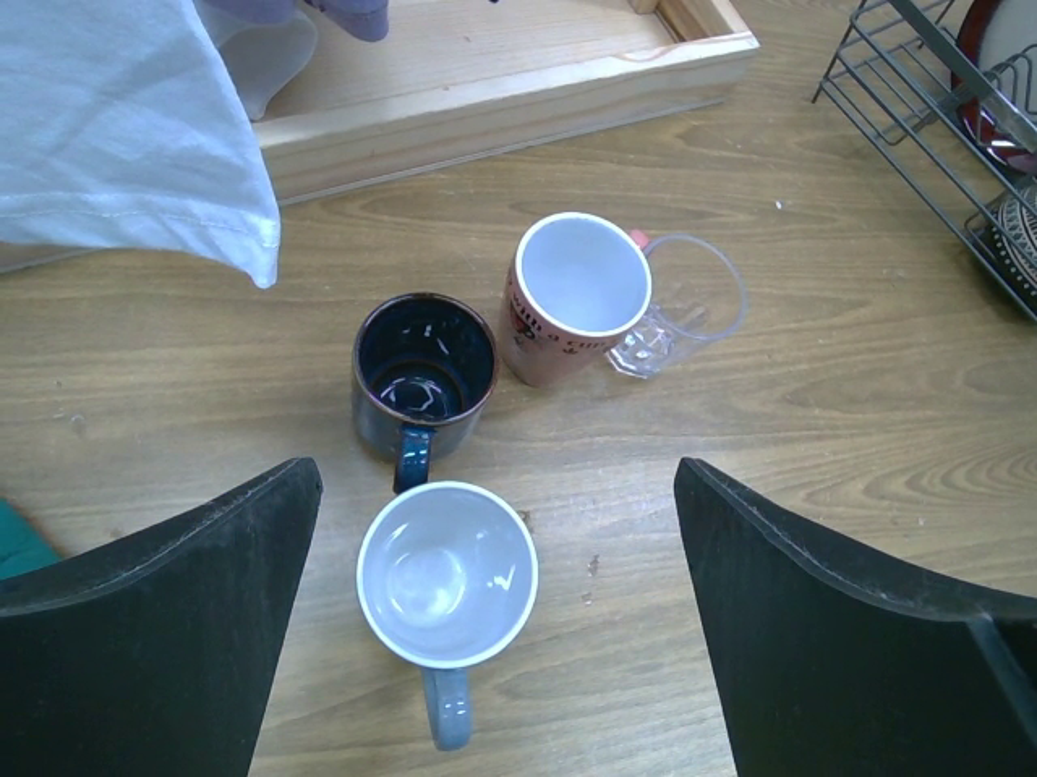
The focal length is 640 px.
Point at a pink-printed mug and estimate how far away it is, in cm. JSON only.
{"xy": [577, 290], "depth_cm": 35.0}
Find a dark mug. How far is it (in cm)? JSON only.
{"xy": [423, 348], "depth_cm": 32.4}
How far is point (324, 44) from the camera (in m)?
0.420
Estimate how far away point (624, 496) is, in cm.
36.1
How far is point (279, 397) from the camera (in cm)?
33.3
